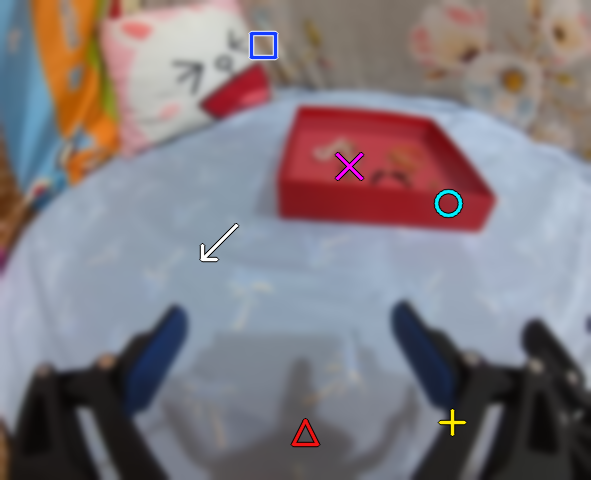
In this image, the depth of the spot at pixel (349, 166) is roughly 12.9 in.
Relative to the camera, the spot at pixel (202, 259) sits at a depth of 9.4 in.
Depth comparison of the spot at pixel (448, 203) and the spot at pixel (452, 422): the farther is the spot at pixel (448, 203).
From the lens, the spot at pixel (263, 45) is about 20.7 in away.
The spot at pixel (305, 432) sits 5.4 in from the camera.
